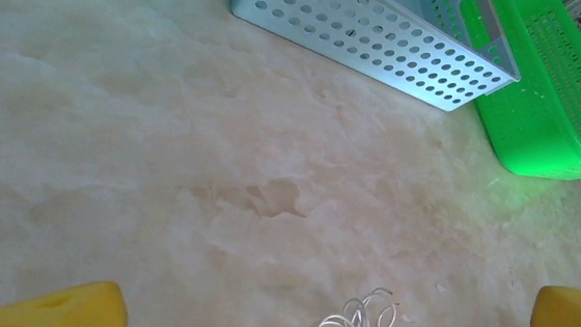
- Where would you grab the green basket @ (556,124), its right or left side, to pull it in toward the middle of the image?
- left
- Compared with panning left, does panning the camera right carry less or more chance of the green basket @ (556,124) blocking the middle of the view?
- more
